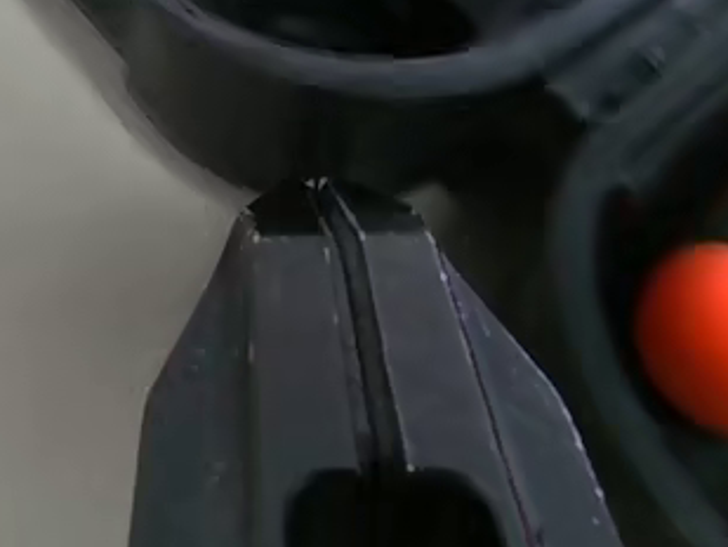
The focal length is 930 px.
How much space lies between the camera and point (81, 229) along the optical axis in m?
0.106

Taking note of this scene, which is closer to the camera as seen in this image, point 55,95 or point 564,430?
point 564,430

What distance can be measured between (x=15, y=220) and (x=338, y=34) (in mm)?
44

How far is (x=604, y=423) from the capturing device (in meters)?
0.089

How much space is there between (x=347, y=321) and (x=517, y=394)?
0.013 m

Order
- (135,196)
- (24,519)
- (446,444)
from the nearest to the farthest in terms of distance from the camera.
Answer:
(446,444) < (24,519) < (135,196)

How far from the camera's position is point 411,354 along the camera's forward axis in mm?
68

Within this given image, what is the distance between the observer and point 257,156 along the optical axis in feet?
0.329

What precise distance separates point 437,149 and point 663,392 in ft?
0.112

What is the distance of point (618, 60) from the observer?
10.4cm

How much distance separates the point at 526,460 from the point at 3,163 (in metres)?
0.073

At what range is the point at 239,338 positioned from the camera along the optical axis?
7.0 centimetres

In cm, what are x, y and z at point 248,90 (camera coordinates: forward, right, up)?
(9.0, -1.2, 1.8)

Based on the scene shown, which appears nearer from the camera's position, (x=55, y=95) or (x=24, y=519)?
(x=24, y=519)

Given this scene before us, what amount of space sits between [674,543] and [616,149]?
0.123ft

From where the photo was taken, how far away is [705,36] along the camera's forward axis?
11.1cm

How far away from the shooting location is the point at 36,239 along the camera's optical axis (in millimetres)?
104

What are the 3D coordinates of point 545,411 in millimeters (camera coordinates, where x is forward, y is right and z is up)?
(70, 12, -10)

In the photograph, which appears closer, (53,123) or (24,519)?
(24,519)

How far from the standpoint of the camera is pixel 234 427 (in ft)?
0.206

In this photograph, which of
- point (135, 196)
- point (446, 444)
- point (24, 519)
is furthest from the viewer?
point (135, 196)

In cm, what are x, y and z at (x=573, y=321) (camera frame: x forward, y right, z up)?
(9.2, 1.9, -0.4)
